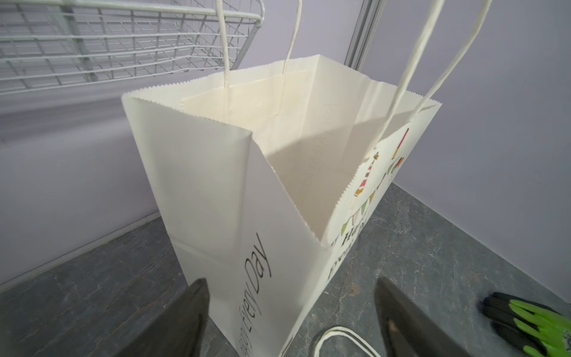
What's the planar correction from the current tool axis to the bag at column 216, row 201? Left 4.4cm / up 1.9cm
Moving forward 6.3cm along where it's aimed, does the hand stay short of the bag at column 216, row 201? No
